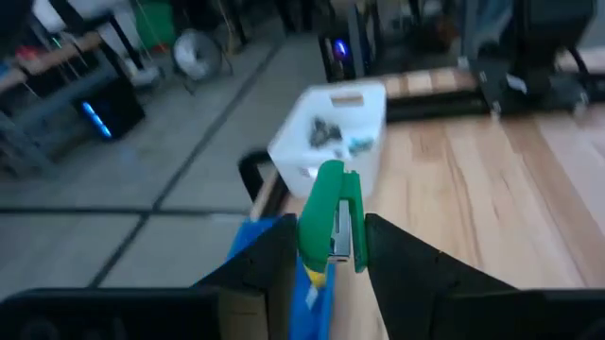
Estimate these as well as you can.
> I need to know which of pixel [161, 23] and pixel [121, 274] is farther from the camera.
pixel [161, 23]
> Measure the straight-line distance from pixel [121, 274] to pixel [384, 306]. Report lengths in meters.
1.85
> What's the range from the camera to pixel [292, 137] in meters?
0.48
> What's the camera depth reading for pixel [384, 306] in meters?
0.09
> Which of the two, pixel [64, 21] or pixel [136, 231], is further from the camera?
pixel [64, 21]
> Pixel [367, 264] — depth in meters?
0.10
